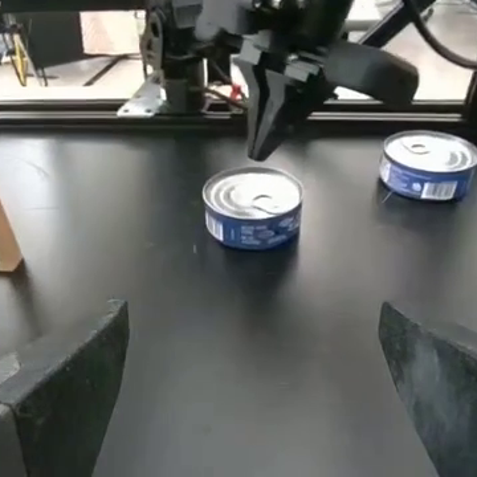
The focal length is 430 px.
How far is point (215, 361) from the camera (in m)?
0.274
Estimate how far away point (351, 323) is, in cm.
29.2
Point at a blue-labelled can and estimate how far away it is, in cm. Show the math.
Position in the image: (252, 210)
Edges: (204, 208), (301, 208)
Size in pixels = 301 - 204 = 97 px
Actual size ≈ 7.8 cm
Distance = focal length × actual size / size in pixels = 430 × 7.8 / 97 = 34.6 cm
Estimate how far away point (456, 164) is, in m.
0.387
